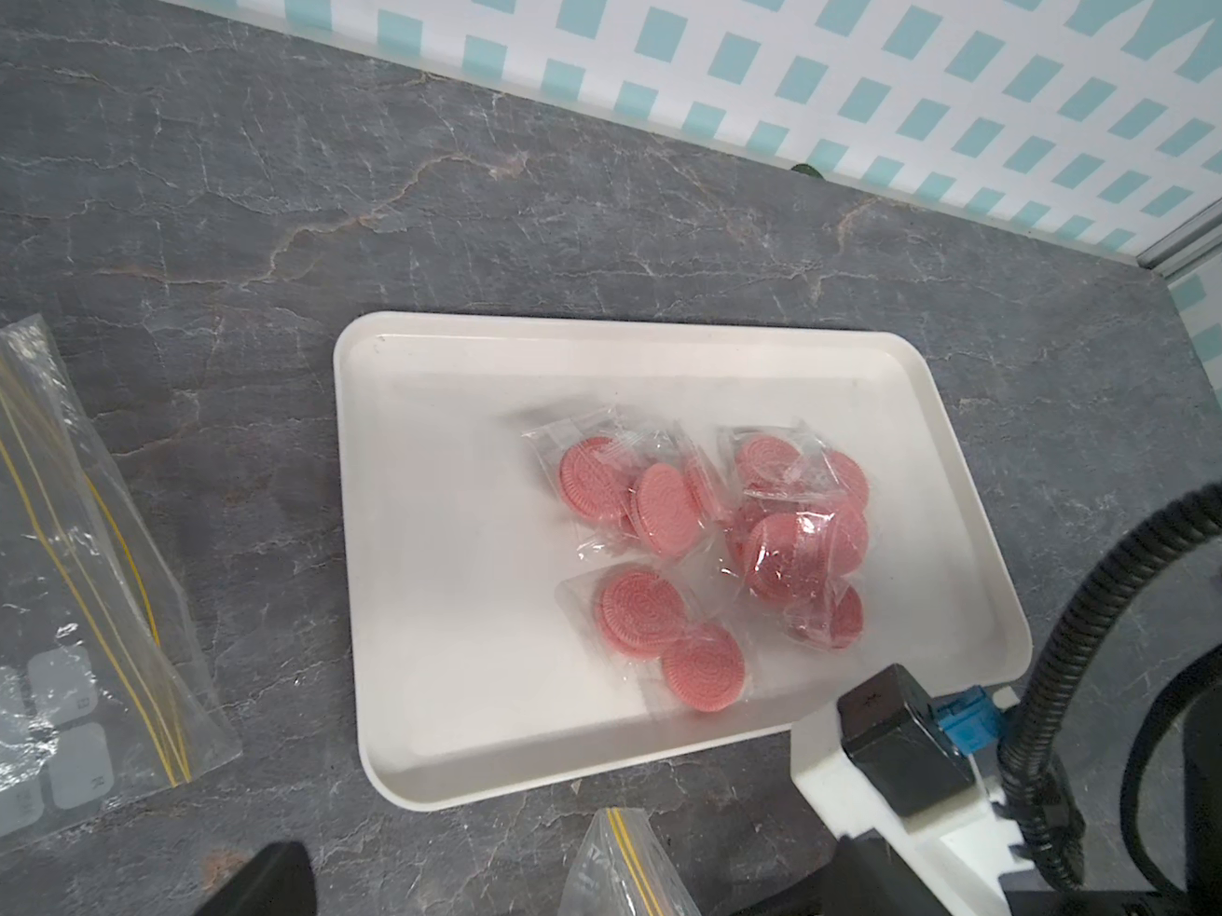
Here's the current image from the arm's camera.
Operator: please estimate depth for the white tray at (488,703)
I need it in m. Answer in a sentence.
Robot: Along the camera's viewing axis, the white tray at (488,703) is 0.291 m out.
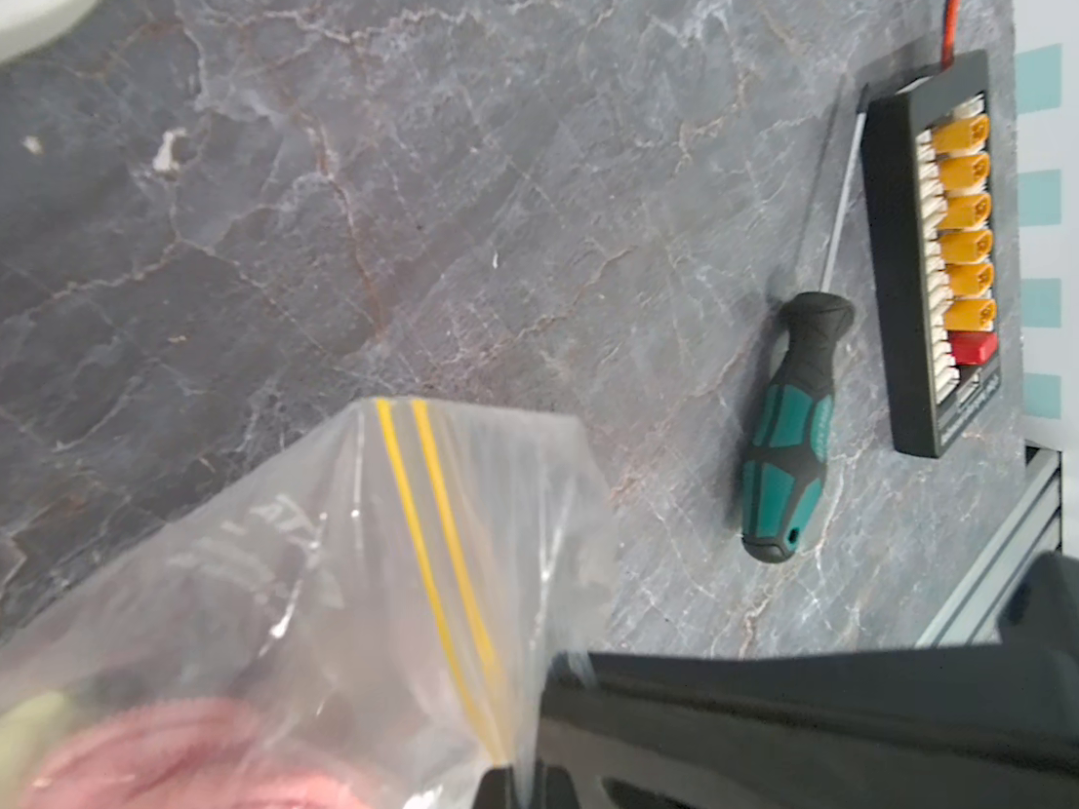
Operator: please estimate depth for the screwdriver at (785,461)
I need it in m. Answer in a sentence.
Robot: Along the camera's viewing axis, the screwdriver at (785,461) is 0.214 m out.
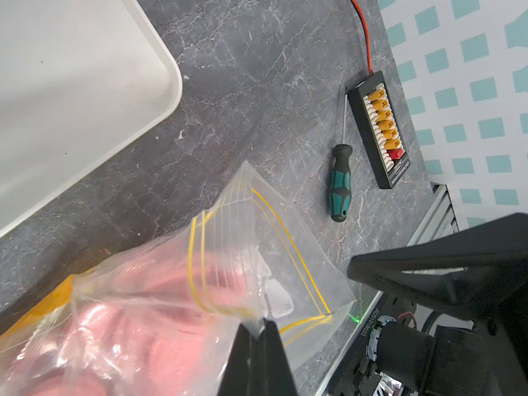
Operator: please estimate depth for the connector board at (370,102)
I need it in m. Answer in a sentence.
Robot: Along the camera's viewing axis, the connector board at (370,102) is 0.363 m out.
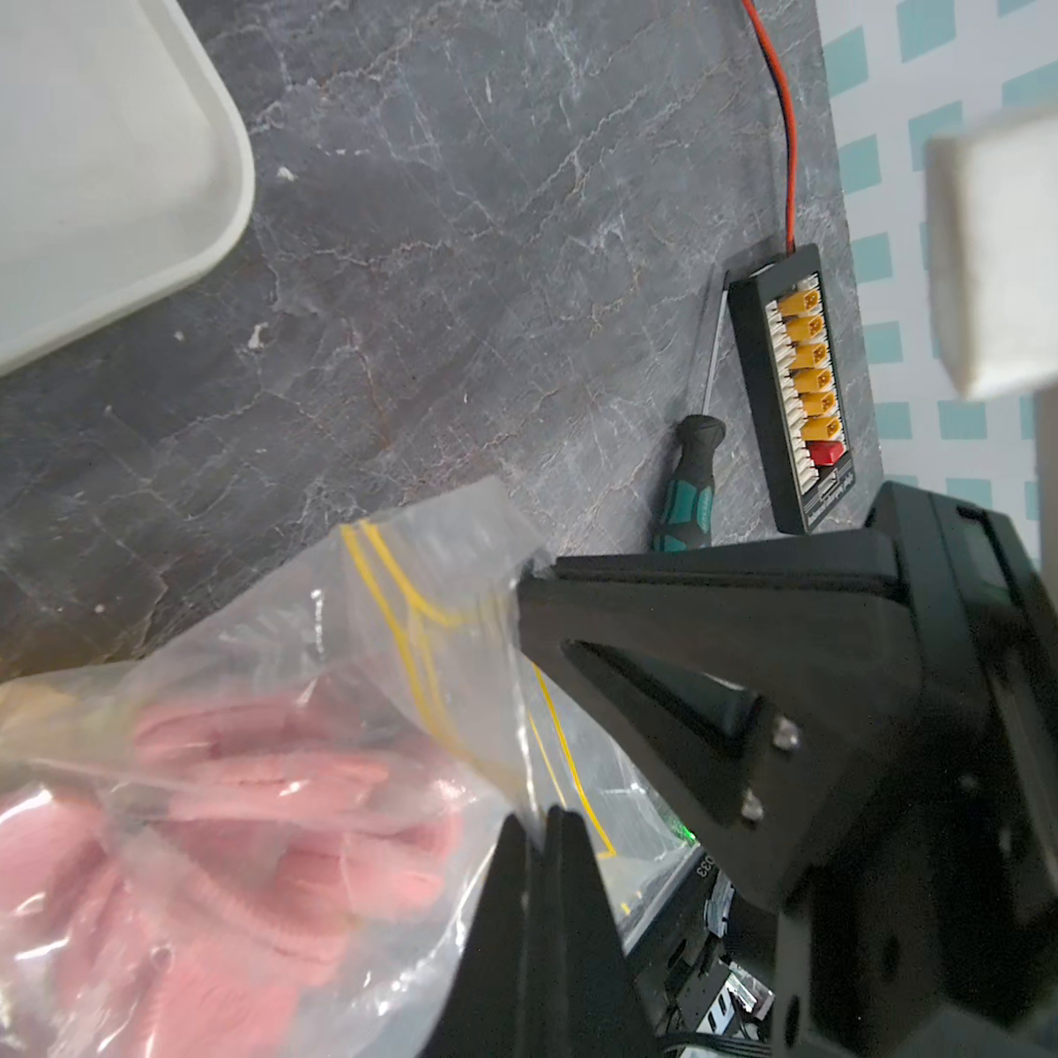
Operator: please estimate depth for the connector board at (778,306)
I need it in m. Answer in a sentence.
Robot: Along the camera's viewing axis, the connector board at (778,306) is 0.312 m out.
